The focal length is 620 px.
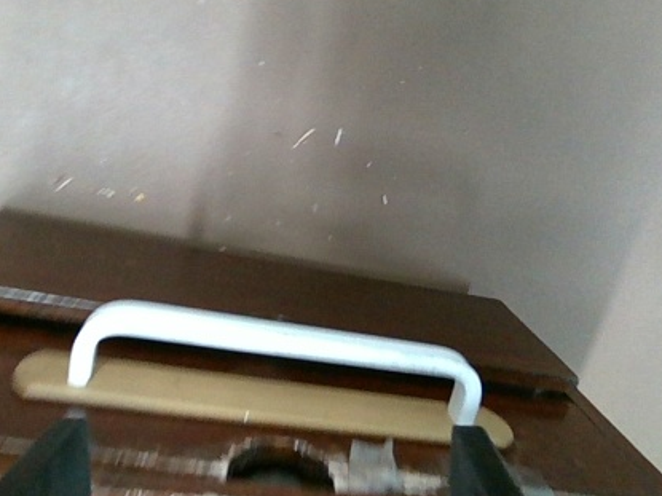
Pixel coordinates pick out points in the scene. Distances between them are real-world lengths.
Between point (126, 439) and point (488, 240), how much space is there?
0.922ft

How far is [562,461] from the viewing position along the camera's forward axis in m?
0.26

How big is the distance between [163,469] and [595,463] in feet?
0.58

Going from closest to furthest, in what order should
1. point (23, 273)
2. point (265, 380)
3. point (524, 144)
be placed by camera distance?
1. point (265, 380)
2. point (23, 273)
3. point (524, 144)

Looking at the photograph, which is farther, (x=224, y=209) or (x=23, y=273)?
(x=224, y=209)

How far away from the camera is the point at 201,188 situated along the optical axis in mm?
369

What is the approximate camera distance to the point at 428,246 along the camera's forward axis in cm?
40.8

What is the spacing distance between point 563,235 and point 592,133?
6.8 centimetres

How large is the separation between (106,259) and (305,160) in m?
0.13

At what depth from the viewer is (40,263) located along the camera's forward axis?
28.9cm

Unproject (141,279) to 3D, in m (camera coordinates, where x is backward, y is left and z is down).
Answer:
(-0.304, 0.095, 0.016)

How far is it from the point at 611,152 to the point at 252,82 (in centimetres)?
23.3

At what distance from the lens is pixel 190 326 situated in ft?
0.73

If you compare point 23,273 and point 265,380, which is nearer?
point 265,380

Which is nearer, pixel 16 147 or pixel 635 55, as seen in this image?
pixel 16 147

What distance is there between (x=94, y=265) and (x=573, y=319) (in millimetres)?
325

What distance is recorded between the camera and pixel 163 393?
22.6cm

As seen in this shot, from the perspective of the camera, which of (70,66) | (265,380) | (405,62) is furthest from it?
(405,62)

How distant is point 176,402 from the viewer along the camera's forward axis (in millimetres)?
224

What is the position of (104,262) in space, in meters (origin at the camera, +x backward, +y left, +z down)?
(-0.312, 0.118, 0.007)

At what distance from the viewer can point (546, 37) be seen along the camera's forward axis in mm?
377

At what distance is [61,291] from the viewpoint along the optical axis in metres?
0.27

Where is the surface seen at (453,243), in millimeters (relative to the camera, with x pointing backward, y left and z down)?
(-410, -79, -3)
